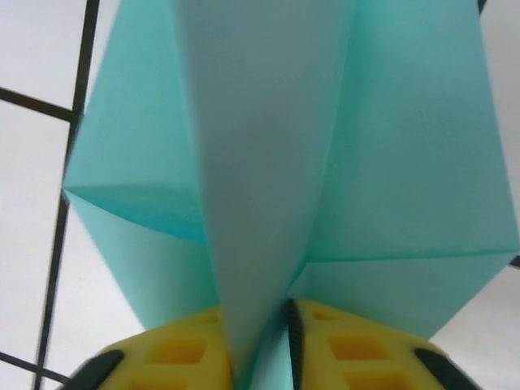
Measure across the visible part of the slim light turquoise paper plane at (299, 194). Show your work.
Real size ≈ 10.4 cm
Endpoints: (67, 194), (509, 194)
Apparent size = 509 - 67 = 442 px
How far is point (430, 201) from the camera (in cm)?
8.0
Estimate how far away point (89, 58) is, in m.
0.095
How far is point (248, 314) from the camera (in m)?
0.072
